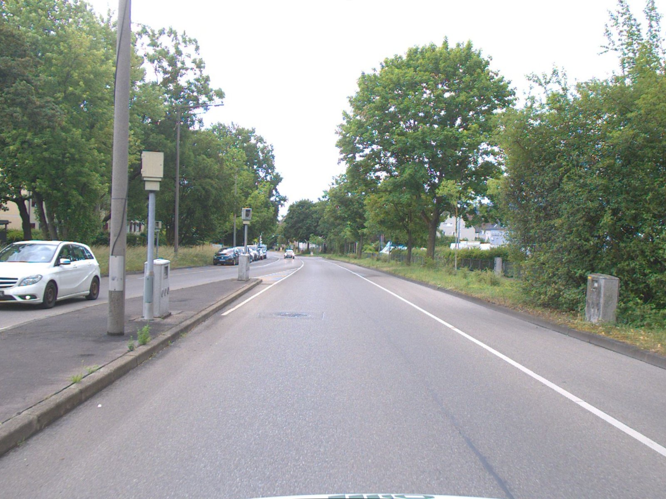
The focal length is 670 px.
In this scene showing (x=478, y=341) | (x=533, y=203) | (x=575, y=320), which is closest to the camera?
(x=478, y=341)

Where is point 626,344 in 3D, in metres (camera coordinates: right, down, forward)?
(4.58, 1.42, 10.41)

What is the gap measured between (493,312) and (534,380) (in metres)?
8.79

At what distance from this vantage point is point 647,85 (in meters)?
14.5

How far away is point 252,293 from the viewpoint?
21.3 metres

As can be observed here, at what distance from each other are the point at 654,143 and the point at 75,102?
96.6 ft

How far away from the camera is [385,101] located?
40065 millimetres

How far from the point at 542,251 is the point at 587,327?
6428 mm

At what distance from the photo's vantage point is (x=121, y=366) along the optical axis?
780 cm

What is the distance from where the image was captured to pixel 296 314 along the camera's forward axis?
15188mm

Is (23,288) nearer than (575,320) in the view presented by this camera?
No

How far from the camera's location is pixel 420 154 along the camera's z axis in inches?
1505

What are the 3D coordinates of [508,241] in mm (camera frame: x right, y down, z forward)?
(4774, -211, 18165)

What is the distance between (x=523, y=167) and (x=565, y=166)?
1926 mm

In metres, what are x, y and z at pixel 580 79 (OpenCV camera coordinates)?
(4.98, -3.27, 13.41)

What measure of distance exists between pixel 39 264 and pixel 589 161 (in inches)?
499

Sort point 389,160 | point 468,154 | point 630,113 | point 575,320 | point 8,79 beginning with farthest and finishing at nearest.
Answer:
point 389,160 → point 468,154 → point 8,79 → point 630,113 → point 575,320

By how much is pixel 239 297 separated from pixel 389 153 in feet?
83.2

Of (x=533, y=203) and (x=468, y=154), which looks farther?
(x=468, y=154)

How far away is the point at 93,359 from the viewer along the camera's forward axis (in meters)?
8.08

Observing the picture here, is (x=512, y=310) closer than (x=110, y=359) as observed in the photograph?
No

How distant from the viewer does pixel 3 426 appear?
514cm

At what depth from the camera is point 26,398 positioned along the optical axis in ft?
19.9
